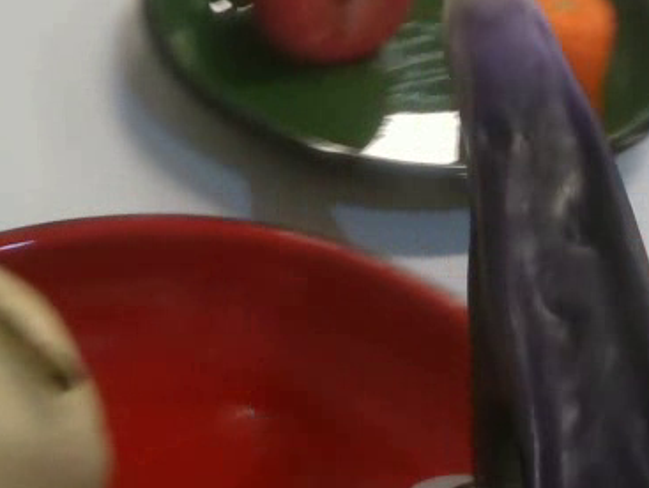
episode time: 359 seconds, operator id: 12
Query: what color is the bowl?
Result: red
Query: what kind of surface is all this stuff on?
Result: a plain white surface
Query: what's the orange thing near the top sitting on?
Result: a shiny green plate
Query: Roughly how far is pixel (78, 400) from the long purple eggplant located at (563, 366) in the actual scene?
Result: approx. 4.5 inches
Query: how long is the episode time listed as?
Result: the episode time is 359 seconds.
